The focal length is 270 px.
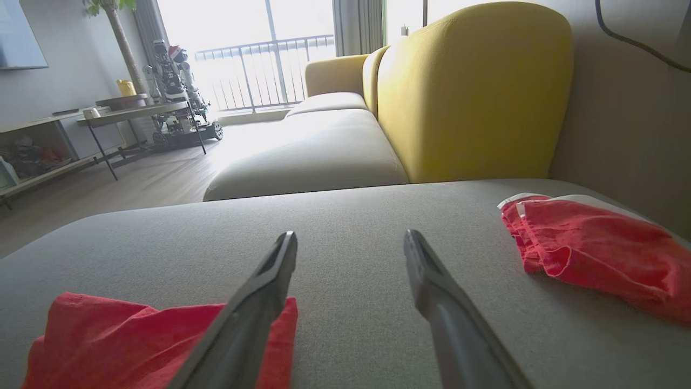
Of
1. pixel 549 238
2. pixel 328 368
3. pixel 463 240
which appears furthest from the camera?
pixel 463 240

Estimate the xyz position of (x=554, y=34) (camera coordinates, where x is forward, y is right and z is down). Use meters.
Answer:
(0.497, 0.402, -0.307)

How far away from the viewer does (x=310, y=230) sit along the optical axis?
36.9 cm

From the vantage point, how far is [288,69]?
3456 mm

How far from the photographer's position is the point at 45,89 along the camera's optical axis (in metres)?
2.11

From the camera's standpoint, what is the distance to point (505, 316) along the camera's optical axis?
0.23m

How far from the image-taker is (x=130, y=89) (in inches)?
102.18

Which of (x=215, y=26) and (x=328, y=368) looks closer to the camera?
(x=328, y=368)

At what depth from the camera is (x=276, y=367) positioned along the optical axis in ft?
0.65

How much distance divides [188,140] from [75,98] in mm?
1020

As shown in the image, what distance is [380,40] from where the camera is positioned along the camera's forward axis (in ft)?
10.09

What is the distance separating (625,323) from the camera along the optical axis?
8.29 inches

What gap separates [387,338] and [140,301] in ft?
0.87

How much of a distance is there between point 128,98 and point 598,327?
330.6 cm

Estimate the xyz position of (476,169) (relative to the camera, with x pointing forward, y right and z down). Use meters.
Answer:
(0.611, 0.301, -0.057)

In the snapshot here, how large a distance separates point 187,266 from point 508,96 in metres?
0.64

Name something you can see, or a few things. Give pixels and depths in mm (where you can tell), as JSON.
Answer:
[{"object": "crumpled red cloth", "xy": [594, 254]}, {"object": "red garment", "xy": [135, 346], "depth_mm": 209}]

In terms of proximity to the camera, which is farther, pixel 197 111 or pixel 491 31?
pixel 197 111
